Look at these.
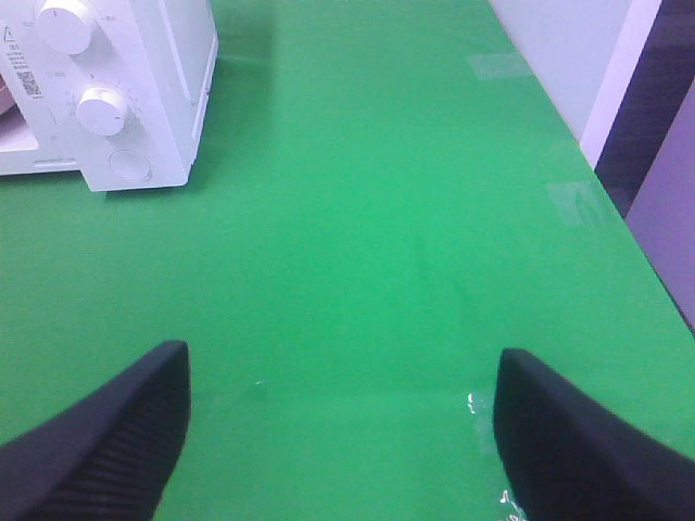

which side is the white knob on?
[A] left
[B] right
A
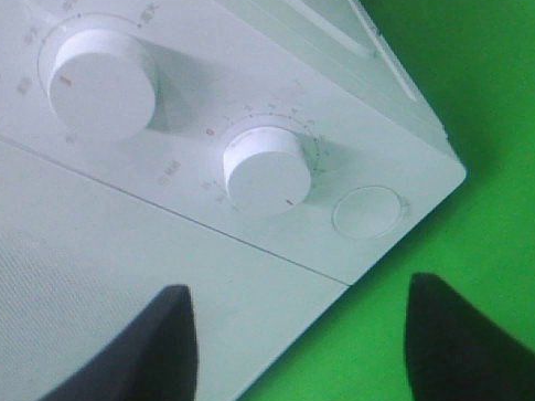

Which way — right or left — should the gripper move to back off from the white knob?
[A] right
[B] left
A
